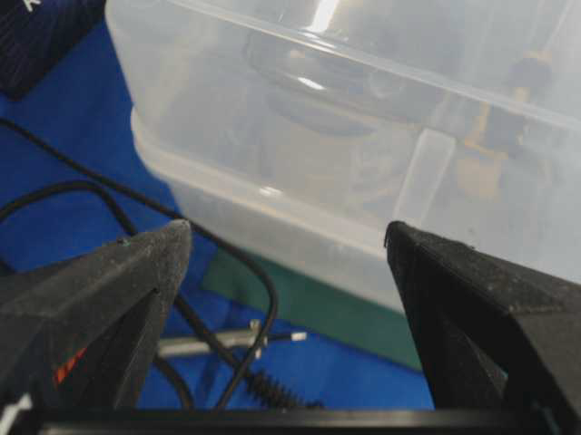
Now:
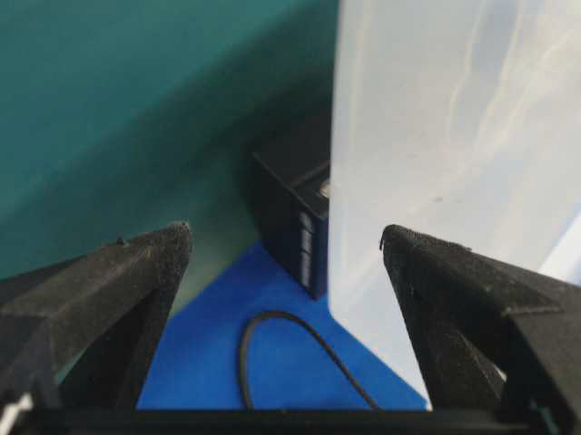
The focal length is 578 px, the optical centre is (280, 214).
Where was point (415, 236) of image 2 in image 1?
on the gripper
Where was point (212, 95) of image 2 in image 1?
out of view
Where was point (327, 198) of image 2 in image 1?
out of view
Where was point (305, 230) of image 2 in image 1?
out of view
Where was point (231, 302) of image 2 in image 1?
out of view
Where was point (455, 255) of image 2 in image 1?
on the gripper
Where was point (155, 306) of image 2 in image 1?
on the gripper
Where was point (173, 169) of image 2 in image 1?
out of view
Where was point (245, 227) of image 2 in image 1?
out of view
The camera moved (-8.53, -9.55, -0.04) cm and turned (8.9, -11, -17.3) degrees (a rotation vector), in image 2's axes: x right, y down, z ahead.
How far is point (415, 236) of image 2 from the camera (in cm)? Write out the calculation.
In image 1: it moves with the camera, so can't triangulate
Depth by eye ≈ 14.6 cm
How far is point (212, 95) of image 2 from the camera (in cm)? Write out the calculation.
In image 1: out of view, so can't triangulate
Depth by eye ≈ 28.7 cm
